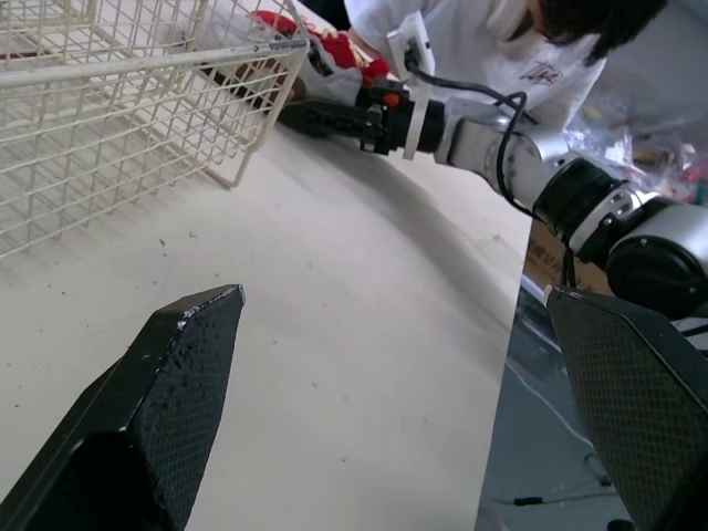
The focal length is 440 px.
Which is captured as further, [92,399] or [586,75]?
[586,75]

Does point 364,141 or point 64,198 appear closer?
point 64,198

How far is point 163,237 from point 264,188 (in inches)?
3.67

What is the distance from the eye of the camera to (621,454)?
0.07 metres

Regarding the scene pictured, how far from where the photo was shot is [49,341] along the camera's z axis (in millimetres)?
168

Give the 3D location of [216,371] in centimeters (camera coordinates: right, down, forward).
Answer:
(-2.7, 2.0, 8.4)

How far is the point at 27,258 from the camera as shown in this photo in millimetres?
184

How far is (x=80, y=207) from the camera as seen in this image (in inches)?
8.38

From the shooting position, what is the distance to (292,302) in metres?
0.25

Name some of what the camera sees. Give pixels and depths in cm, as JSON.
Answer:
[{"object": "person", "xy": [476, 32], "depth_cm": 85.8}]

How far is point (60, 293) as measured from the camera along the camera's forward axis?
0.597 feet

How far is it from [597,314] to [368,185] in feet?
1.07

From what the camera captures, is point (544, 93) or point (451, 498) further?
point (544, 93)

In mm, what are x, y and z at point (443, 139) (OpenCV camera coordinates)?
(74, -106, 371)

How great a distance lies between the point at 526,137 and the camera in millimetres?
336

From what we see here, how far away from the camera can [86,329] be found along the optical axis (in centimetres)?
17.8

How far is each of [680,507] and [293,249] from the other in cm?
23.7

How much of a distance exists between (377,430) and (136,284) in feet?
0.45
